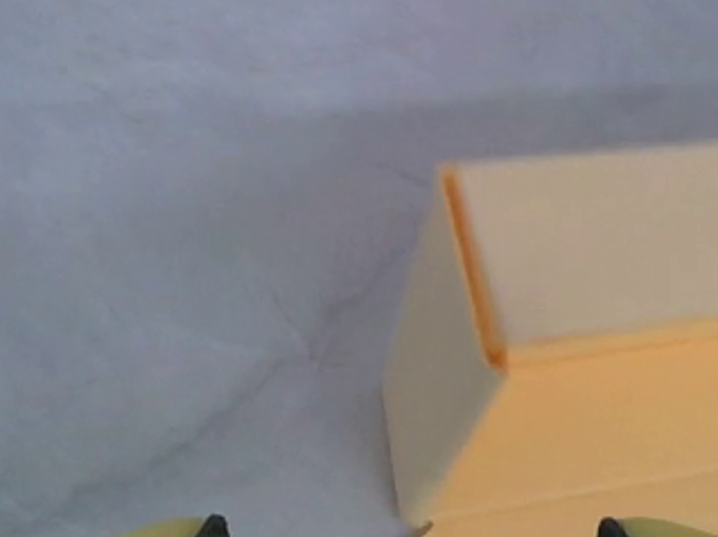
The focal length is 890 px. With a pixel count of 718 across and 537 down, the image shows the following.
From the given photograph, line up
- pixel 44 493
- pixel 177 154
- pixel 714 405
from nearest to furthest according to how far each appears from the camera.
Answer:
pixel 44 493, pixel 714 405, pixel 177 154

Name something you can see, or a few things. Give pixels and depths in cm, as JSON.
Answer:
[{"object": "paper box", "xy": [687, 296], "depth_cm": 15.6}]

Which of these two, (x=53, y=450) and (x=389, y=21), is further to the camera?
(x=389, y=21)

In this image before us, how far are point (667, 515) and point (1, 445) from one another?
179 millimetres

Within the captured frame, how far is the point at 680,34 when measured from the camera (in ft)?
1.07

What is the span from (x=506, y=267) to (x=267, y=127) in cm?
15.1

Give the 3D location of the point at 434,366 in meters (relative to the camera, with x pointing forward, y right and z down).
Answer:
(0.190, 0.016, 0.021)

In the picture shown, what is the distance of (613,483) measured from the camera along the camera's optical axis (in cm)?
24.4

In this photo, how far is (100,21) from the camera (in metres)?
0.30

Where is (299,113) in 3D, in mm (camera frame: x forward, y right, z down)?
(293, -19, -51)

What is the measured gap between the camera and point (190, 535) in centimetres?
8.5

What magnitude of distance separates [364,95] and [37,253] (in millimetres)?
115

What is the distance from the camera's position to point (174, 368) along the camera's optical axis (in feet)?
0.82

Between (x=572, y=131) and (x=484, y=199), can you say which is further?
(x=572, y=131)

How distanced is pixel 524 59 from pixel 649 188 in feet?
0.52

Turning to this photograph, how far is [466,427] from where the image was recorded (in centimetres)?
17.5

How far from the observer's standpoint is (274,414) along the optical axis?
0.25 m

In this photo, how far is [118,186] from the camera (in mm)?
274
